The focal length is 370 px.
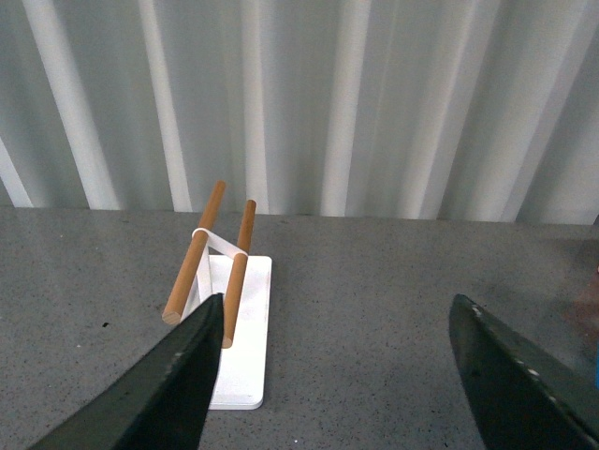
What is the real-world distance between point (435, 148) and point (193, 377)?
2.028 feet

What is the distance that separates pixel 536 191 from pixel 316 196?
422 millimetres

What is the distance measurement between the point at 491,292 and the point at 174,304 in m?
0.450

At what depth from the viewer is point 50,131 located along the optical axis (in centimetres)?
62.5

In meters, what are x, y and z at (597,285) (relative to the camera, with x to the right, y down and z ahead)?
(0.456, 0.084, 0.566)

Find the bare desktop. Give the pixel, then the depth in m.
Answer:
(374, 310), 0.495 m

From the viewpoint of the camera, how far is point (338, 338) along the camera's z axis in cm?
45.1

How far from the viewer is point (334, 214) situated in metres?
0.705

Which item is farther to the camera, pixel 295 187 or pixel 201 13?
pixel 295 187

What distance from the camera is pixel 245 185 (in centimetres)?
68.2

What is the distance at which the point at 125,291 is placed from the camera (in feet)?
1.662

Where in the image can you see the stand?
(241,328)

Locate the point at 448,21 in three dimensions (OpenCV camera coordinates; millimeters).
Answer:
(214, -300, 530)

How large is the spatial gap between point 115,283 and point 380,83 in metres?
0.492

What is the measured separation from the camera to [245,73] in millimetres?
561

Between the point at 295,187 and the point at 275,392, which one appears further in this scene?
the point at 295,187

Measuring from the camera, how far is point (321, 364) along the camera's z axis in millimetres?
419

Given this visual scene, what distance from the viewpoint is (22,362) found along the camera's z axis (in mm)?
403

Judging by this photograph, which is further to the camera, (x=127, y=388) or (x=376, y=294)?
(x=376, y=294)
